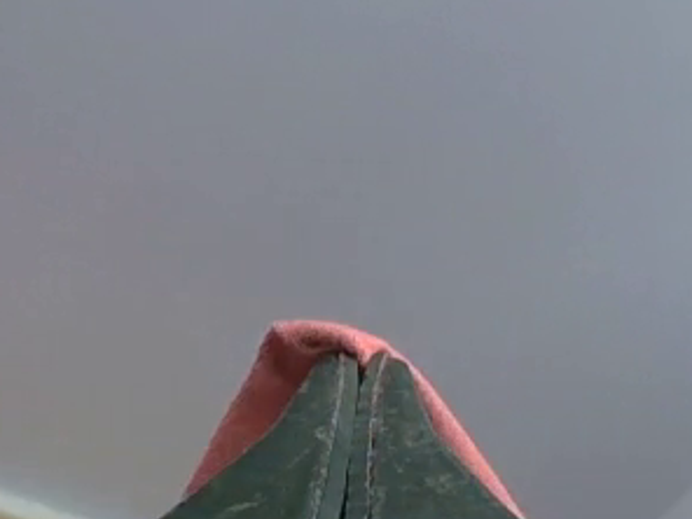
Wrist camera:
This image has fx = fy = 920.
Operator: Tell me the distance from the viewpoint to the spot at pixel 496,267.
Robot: It's roughly 84.9 cm from the lens.
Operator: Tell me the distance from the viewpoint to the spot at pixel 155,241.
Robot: It's roughly 78.2 cm from the lens.
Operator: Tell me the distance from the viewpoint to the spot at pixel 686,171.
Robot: It's roughly 81.6 cm from the lens.
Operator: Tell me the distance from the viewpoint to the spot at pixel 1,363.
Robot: It's roughly 82.6 cm from the lens.
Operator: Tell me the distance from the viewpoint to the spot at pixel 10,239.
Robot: It's roughly 76.0 cm from the lens.
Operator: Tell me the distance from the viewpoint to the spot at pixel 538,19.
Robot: It's roughly 71.4 cm from the lens.
